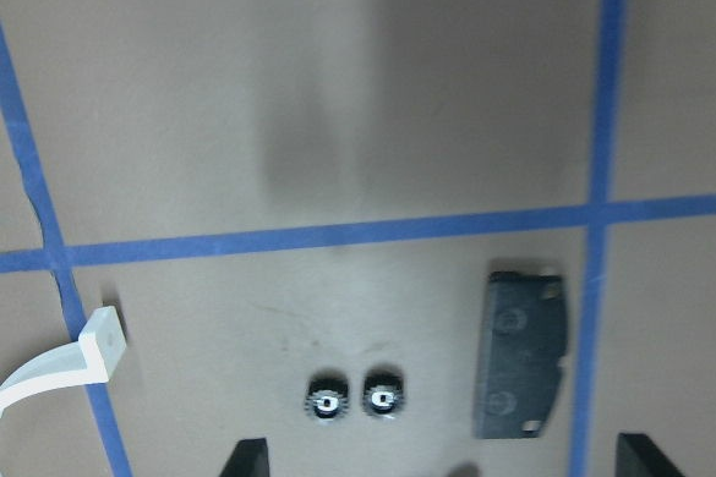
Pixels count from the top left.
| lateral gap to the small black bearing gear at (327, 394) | left 4.7 centimeters |
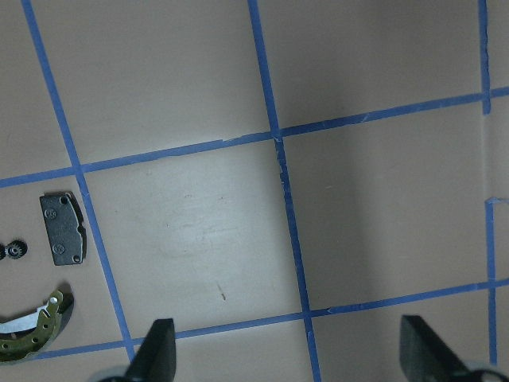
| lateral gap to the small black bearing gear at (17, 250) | left 31.2 centimeters |
